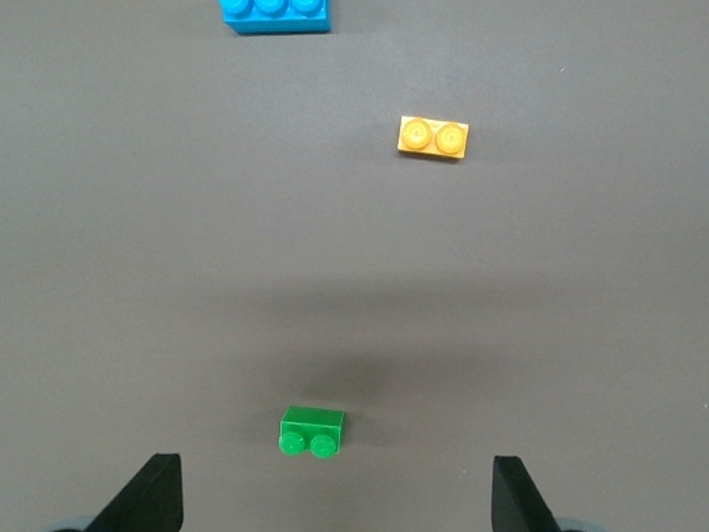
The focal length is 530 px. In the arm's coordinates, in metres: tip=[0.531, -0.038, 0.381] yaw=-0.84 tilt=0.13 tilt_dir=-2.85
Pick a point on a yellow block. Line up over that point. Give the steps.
Yellow block: at (421, 136)
Going straight down, the gripper lands at: (383, 252)
Gap right in the picture ≈ 0.037 m
Gap up in the picture ≈ 0.113 m
Picture right, in the arm's axes = (cos(yaw), sin(yaw)) = (cos(-0.84), sin(-0.84)) = (0.667, -0.745)
Picture up, in the arm's axes = (-sin(yaw), cos(yaw)) = (0.745, 0.667)
Move = gap right * picture right + gap up * picture up = 0.037 * (0.667, -0.745) + 0.113 * (0.745, 0.667) = (0.109, 0.048) m
Goal = tip + move = (0.531, -0.038) + (0.109, 0.048) = (0.640, 0.010) m
Length of the move = sqrt(0.109^2 + 0.048^2) = 0.119 m
Lined up before the move (within 0.02 m)? 0.119 >= 0.02, so no
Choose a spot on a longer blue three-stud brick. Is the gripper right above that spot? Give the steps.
Longer blue three-stud brick: at (267, 7)
Going straight down, the gripper lands at: (383, 252)
Gap right in the picture ≈ -0.097 m
Gap up in the picture ≈ 0.227 m
Picture right, in the arm's axes = (cos(yaw), sin(yaw)) = (cos(-0.84), sin(-0.84)) = (0.667, -0.745)
Picture up, in the arm's axes = (-sin(yaw), cos(yaw)) = (0.745, 0.667)
Move = gap right * picture right + gap up * picture up = -0.097 * (0.667, -0.745) + 0.227 * (0.745, 0.667) = (0.104, 0.224) m
Goal = tip + move = (0.531, -0.038) + (0.104, 0.224) = (0.635, 0.186) m
Length of the move = sqrt(0.104^2 + 0.224^2) = 0.247 m
Lined up (within 0.02 m)? 0.247 >= 0.02, so no
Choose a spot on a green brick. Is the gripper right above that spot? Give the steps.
Green brick: at (316, 429)
Going straight down, the gripper lands at: (383, 252)
Gap right in the picture ≈ -0.071 m
Gap up in the picture ≈ -0.180 m
Picture right, in the arm's axes = (cos(yaw), sin(yaw)) = (cos(-0.84), sin(-0.84)) = (0.667, -0.745)
Picture up, in the arm's axes = (-sin(yaw), cos(yaw)) = (0.745, 0.667)
Move = gap right * picture right + gap up * picture up = -0.071 * (0.667, -0.745) + (-0.180) * (0.745, 0.667) = (-0.181, -0.067) m
Goal = tip + move = (0.531, -0.038) + (-0.181, -0.067) = (0.350, -0.105) m
Length of the move = sqrt((-0.181)^2 + (-0.067)^2) = 0.193 m
Lined up (within 0.02 m)? 0.193 >= 0.02, so no
